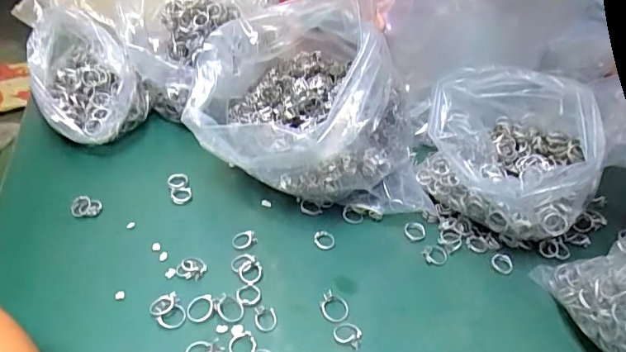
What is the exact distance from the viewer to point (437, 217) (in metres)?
0.49

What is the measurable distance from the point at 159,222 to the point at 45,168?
0.15 m

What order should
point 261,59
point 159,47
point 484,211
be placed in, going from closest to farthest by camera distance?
point 484,211 < point 261,59 < point 159,47

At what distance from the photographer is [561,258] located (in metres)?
0.46

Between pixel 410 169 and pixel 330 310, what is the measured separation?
0.586ft

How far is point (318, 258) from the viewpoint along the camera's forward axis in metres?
0.45

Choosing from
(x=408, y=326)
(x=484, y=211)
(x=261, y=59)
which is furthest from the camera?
(x=261, y=59)

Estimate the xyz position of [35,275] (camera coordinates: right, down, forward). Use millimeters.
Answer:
(-247, 89, 417)

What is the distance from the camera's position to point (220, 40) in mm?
470

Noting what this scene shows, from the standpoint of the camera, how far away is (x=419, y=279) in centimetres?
43.8

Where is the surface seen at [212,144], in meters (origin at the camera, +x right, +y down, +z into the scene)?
(-0.094, -0.030, 0.440)

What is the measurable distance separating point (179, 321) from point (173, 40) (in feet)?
1.16

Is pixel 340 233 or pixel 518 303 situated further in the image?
pixel 340 233

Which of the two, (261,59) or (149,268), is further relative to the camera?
(261,59)

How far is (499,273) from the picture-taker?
447 millimetres

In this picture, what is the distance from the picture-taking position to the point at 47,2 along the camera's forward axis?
29.03 inches

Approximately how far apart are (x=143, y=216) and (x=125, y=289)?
90mm

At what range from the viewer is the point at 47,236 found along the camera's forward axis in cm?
45.0

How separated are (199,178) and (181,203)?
4.0cm

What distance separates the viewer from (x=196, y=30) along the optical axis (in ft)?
1.86

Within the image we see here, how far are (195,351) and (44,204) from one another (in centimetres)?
23.3

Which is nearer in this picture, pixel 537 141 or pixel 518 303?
pixel 518 303

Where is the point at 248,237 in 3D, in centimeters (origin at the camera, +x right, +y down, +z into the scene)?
(-6.3, 6.0, 45.5)
